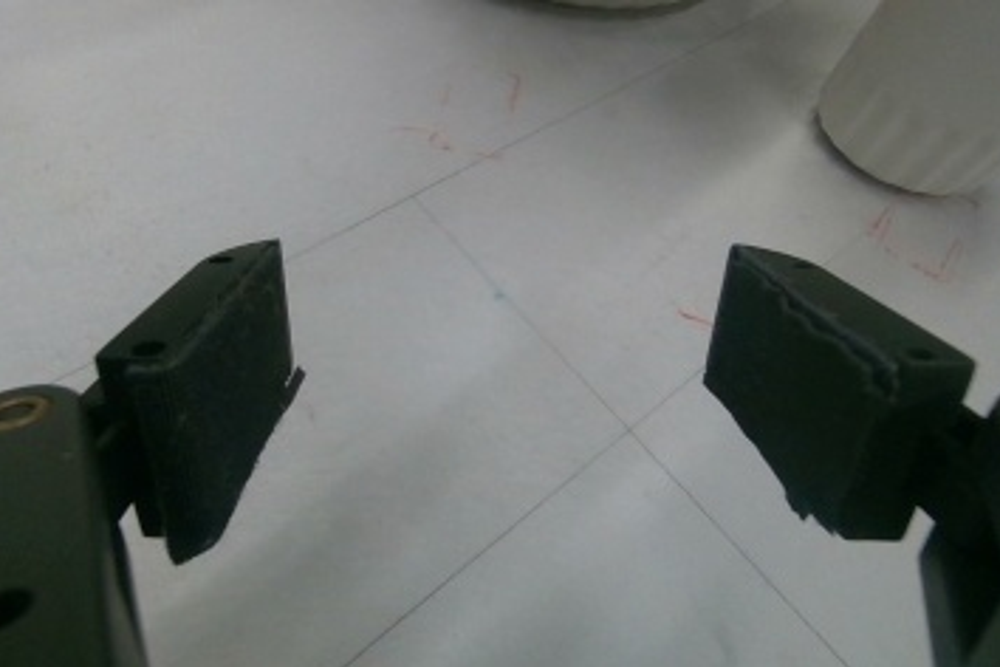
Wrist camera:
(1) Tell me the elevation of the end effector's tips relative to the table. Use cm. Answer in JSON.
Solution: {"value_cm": 5.0}
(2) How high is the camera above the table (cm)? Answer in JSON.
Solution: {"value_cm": 14.1}
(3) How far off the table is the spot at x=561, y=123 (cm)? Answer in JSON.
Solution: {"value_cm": 0.0}
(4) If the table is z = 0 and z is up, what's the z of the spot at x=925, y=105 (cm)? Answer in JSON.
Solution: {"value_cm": 3.4}
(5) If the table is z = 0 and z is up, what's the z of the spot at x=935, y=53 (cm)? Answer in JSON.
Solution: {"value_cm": 4.6}
